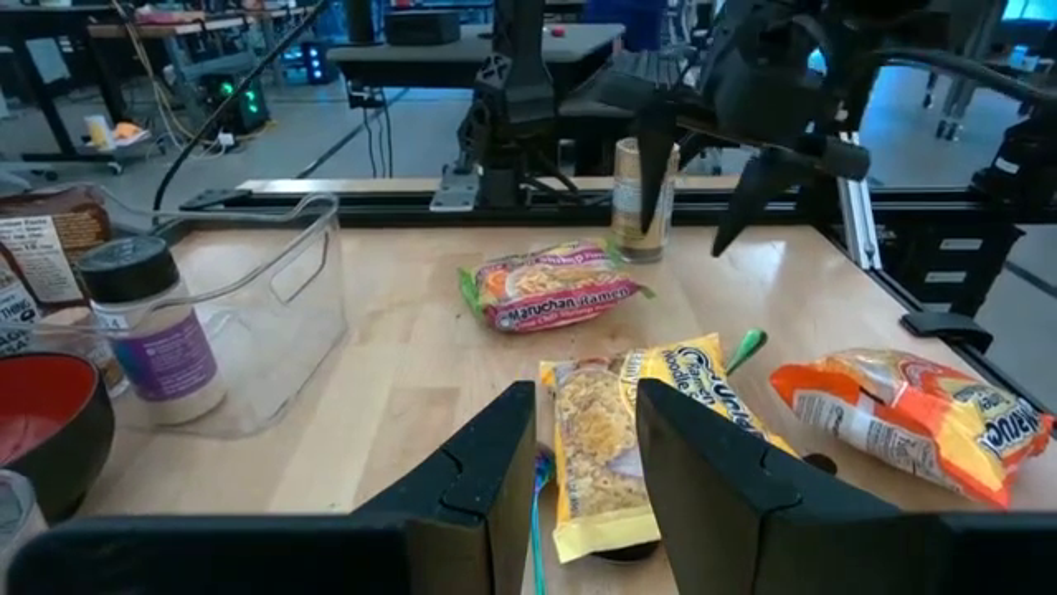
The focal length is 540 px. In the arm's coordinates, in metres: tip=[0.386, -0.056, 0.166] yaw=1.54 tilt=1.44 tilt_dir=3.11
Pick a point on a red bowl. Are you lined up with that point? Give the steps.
Red bowl: pixel (71, 456)
Spot straight below the gripper: below the image
Error right in the image ≈ -0.233 m
Error up in the image ≈ 0.103 m
Image right, in the arm's axes = (cos(yaw), sin(yaw)) = (cos(1.54), sin(1.54)) = (0.031, 1.000)
Image up, in the arm's axes = (-sin(yaw), cos(yaw)) = (-1.000, 0.031)
Move = error right × image right + error up × image up = -0.233 × (0.031, 1.000) + 0.103 × (-1.000, 0.031) = (-0.110, -0.230) m
New position = tip + move = (0.386, -0.056) + (-0.110, -0.230) = (0.276, -0.286) m
Length of the move = √((-0.110)² + (-0.230)²) = 0.255 m
Lined up (within 0.02 m)? 0.255 ≥ 0.02, so no
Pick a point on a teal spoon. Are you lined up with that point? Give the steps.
Teal spoon: pixel (753, 341)
Spot straight below the gripper: below the image
Error right in the image ≈ 0.149 m
Error up in the image ≈ 0.243 m
Image right, in the arm's axes = (cos(yaw), sin(yaw)) = (cos(1.54), sin(1.54)) = (0.031, 1.000)
Image up, in the arm's axes = (-sin(yaw), cos(yaw)) = (-1.000, 0.031)
Move = error right × image right + error up × image up = 0.149 × (0.031, 1.000) + 0.243 × (-1.000, 0.031) = (-0.238, 0.157) m
New position = tip + move = (0.386, -0.056) + (-0.238, 0.157) = (0.148, 0.101) m
Length of the move = √((-0.238)² + 0.157²) = 0.285 m
Lined up (within 0.02 m)? 0.285 ≥ 0.02, so no
